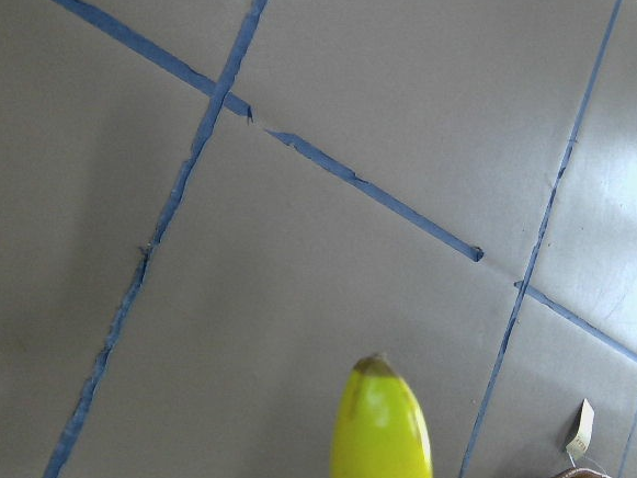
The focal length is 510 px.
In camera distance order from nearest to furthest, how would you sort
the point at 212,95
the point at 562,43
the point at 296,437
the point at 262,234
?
the point at 212,95
the point at 262,234
the point at 296,437
the point at 562,43

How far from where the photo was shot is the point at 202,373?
0.343m

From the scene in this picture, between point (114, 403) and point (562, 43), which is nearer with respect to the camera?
point (114, 403)

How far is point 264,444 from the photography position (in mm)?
379

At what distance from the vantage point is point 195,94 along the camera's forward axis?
0.319 m

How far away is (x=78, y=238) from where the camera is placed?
28.8 cm

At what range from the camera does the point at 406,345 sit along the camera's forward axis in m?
0.458

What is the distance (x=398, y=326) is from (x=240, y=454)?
17.0cm

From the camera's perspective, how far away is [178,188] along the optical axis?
0.319 metres

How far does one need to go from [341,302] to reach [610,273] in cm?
45.0

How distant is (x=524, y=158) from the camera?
0.532m

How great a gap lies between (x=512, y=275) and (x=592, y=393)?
0.269 m

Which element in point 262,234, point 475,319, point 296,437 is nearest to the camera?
point 262,234

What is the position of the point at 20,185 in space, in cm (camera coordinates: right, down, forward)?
(-15.8, -2.8, 26.8)

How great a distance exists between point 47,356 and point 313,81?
0.248m

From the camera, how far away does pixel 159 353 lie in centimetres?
32.3

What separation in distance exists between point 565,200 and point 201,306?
0.447 m

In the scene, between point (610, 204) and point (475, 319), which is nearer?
point (475, 319)

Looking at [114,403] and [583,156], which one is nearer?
[114,403]

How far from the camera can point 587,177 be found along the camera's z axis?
611 millimetres

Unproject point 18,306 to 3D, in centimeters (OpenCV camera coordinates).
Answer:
(-16.3, 3.7, 27.3)

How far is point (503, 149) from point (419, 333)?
0.203m

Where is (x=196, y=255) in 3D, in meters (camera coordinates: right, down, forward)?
(-0.079, 0.011, 0.331)
